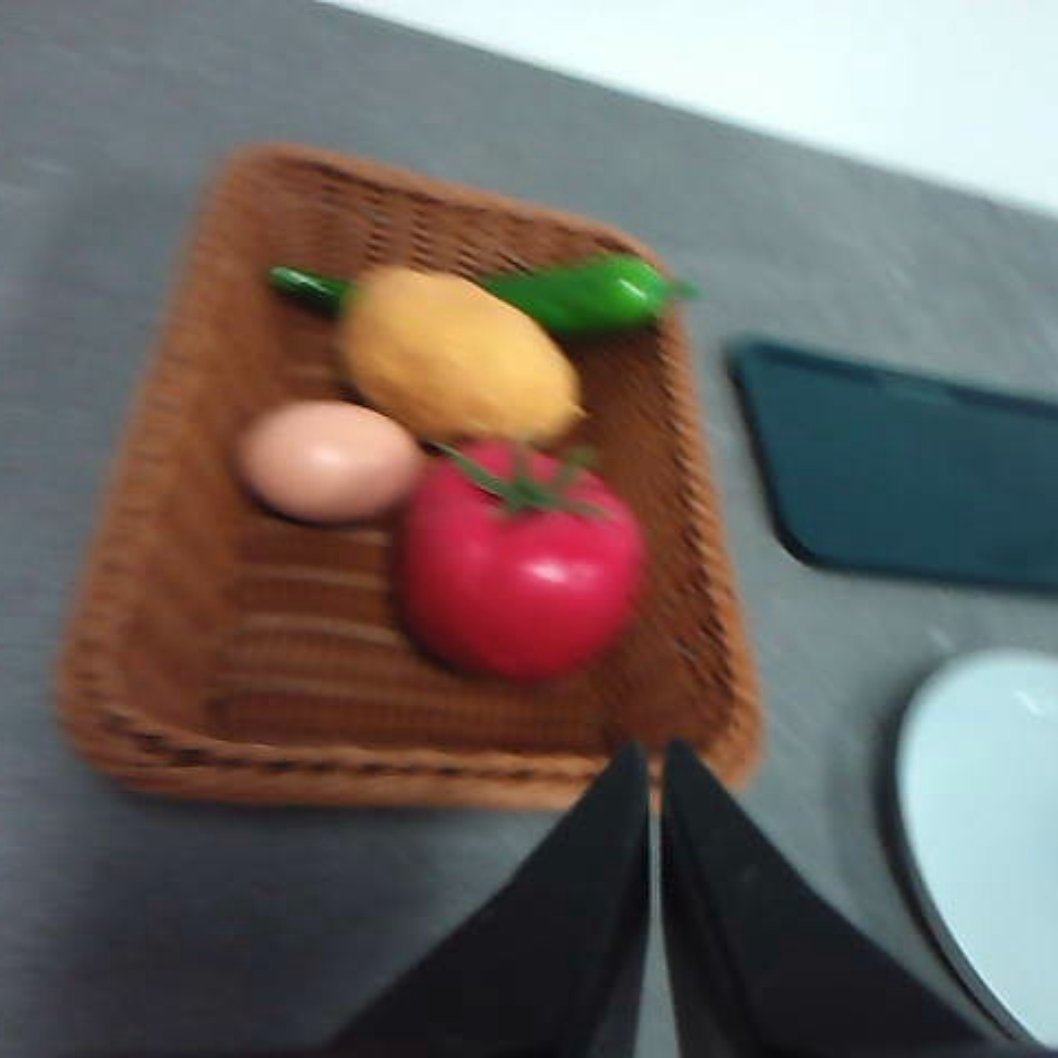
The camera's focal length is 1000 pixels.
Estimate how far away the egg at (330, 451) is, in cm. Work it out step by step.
Real size ≈ 4.2 cm
Edge pixels: (330, 402), (330, 523)
Apparent size = 523 − 402 = 121 px
Depth = focal length × real size ÷ apparent size = 1000 × 4.2 ÷ 121 = 34.7 cm
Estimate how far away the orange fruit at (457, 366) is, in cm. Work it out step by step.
Real size ≈ 9.7 cm
Edge pixels: (345, 300), (567, 431)
Apparent size = √((567 − 345)² + (431 − 300)²) = 258 px
Depth = focal length × real size ÷ apparent size = 1000 × 9.7 ÷ 258 = 37.6 cm
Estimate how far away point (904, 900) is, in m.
0.370
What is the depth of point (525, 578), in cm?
30.2
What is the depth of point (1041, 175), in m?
0.843
